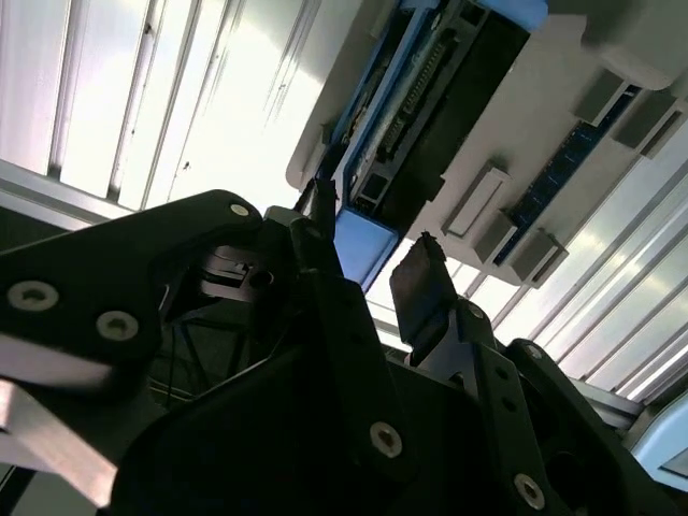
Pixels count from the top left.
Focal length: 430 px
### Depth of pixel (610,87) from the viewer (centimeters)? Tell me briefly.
The z-distance from the camera to pixel (610,87) is 25.0 centimeters.

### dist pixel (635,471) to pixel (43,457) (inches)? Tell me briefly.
In the real scene, pixel (635,471) and pixel (43,457) are separated by 4.2 inches, point to point.

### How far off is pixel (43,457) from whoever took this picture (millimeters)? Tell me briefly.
Looking through the camera, pixel (43,457) is about 62 millimeters away.

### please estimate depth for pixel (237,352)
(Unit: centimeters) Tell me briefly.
Pixel (237,352) lies at roughly 136.2 centimeters from the camera.

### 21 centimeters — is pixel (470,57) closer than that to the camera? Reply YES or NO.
YES

